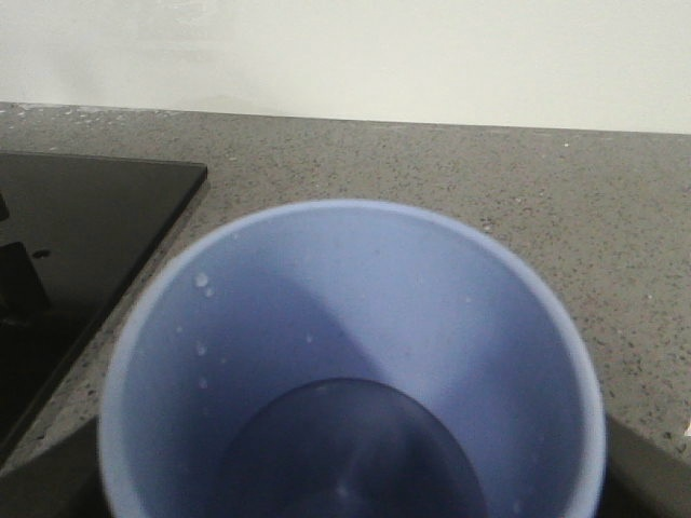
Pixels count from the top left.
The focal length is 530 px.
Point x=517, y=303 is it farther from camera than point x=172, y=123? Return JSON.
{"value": false}
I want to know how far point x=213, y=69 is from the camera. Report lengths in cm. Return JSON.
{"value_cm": 42.1}
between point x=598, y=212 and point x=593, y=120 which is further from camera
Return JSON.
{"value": "point x=593, y=120"}
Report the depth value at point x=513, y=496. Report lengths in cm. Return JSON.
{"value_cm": 10.0}
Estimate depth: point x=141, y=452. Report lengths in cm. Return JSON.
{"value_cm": 8.2}
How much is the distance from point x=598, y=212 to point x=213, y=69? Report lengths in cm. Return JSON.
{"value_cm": 30.2}
